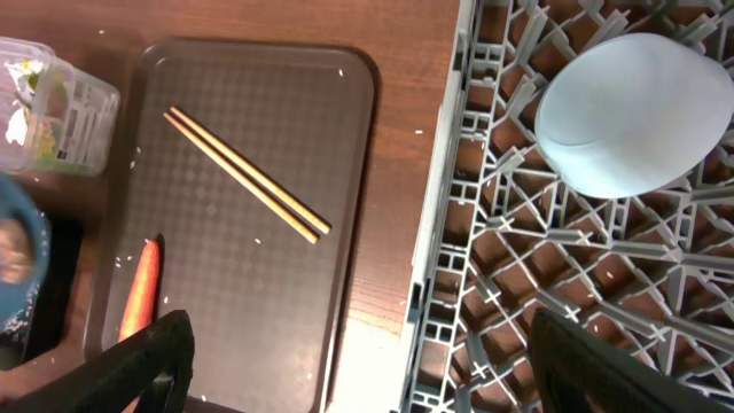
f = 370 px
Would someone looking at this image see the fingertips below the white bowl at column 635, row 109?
Yes.
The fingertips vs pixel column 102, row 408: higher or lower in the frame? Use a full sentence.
The fingertips are higher in the frame.
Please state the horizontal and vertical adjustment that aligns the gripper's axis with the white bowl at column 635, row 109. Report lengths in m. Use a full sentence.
The gripper is lined up with the white bowl once it moves 0.18 m right and 0.03 m up.
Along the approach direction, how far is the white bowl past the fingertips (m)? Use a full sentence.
The axial distance from the jaws to the white bowl is 0.18 m.
